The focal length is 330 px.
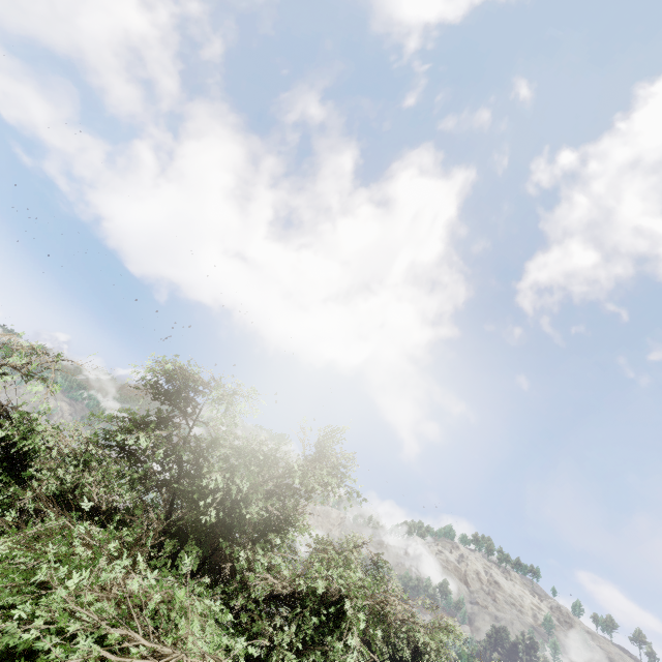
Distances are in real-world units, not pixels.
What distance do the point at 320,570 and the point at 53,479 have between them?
13.4ft

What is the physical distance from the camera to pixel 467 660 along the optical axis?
27.4 meters

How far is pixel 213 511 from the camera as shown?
3.82 metres

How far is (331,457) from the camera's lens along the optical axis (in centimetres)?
520

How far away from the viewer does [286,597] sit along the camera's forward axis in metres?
4.41

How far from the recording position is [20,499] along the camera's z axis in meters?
3.46

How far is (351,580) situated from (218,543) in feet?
6.14

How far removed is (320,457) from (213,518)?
1.50 meters

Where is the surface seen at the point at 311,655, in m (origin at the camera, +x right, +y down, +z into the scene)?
(-0.22, 3.69, 3.77)

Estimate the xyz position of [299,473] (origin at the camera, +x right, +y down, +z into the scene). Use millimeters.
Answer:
(-404, 1823, 4242)

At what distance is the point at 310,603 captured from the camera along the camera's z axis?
4359 millimetres

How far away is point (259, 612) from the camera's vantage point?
414 centimetres

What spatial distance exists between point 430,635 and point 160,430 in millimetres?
8310

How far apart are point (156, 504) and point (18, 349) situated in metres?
2.44

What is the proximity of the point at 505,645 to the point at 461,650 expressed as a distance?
52.1 metres

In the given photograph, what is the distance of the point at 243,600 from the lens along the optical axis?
391 cm

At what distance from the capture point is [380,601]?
4.30 meters

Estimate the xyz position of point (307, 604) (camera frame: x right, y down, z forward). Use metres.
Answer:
(-0.31, 3.68, 4.45)
